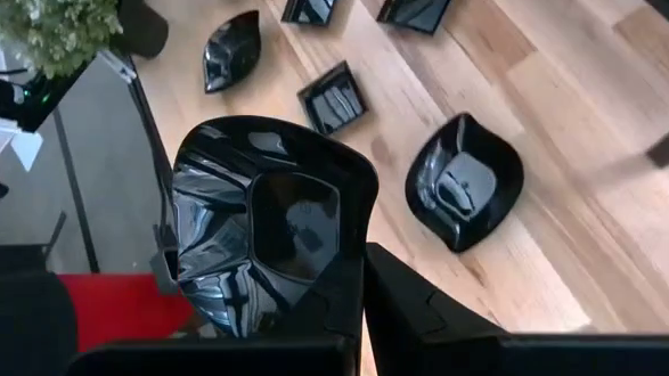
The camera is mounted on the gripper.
### Could you estimate how far the wavy-rimmed plate at (262, 234) is from the camera?
The distance from the camera to the wavy-rimmed plate at (262, 234) comes out to 4.6 inches.

### the spot at pixel (655, 132) further than 20 inches from cam
Return a boolean.
False

### Distance of the spot at pixel (573, 199) from camera < 17 inches? Return a boolean.
True

### I'd like the distance from the camera to the spot at pixel (22, 57).
The image puts the spot at pixel (22, 57) at a depth of 16.2 inches.

